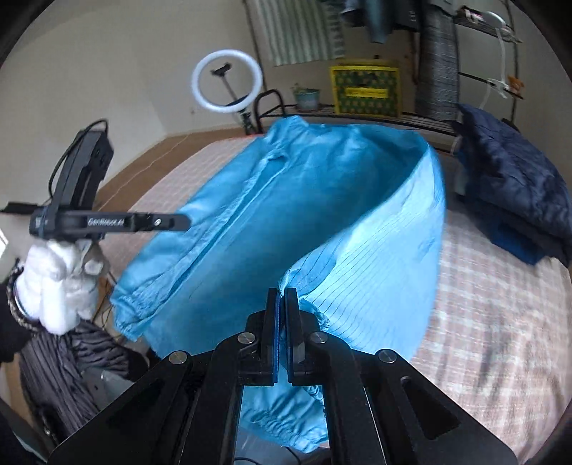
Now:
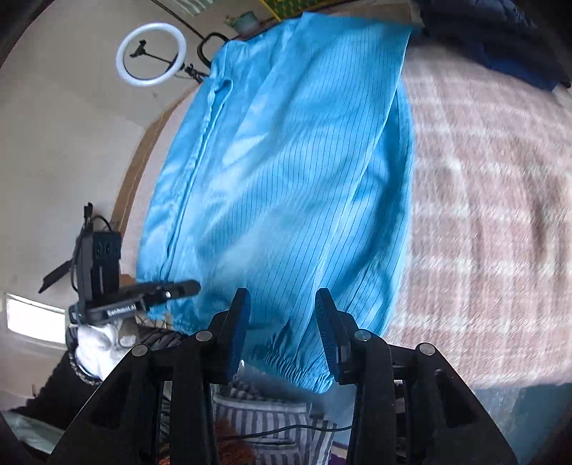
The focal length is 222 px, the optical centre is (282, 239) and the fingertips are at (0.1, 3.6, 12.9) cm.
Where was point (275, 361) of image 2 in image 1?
[271, 425]
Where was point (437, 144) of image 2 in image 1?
[437, 299]
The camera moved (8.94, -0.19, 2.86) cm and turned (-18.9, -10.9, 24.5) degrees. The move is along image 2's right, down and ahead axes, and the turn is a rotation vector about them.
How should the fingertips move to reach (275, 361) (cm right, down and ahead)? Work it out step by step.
In image 1: (271, 425)
Lens distortion: too large to triangulate
Estimated depth: about 16.6 cm
Right of the camera: about -0.6 cm
Down from the camera: about 10.2 cm
From the fingertips = (right, down, depth) - fingertips = (-0.6, 10.2, 16.6) - (0.1, 3.6, 12.9) = (-0.7, 6.6, 3.7) cm
If I closed now, would that point be between the fingertips? no
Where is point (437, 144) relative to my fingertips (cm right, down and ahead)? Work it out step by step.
In image 1: (437, 299)
Lens distortion: too large to triangulate
Estimated depth: about 14.6 cm
Right of the camera: about 13.6 cm
Down from the camera: about -8.3 cm
From the fingertips = (right, down, depth) - fingertips = (13.6, -8.3, 14.6) - (0.1, 3.6, 12.9) = (13.5, -11.9, 1.7) cm
If I closed now, would that point be between the fingertips? no
